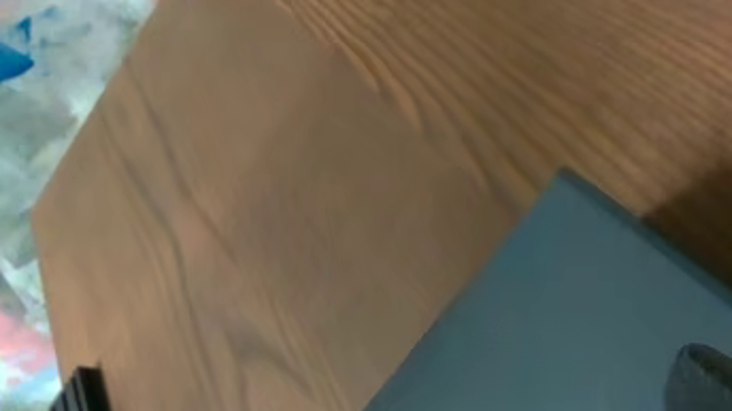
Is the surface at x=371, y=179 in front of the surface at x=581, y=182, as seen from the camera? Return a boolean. false
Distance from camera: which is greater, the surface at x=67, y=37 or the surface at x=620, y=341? the surface at x=67, y=37
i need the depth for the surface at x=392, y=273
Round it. approximately 0.46 meters
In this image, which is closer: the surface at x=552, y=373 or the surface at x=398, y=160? the surface at x=552, y=373
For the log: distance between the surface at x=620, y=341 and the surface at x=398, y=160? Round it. approximately 0.24 meters
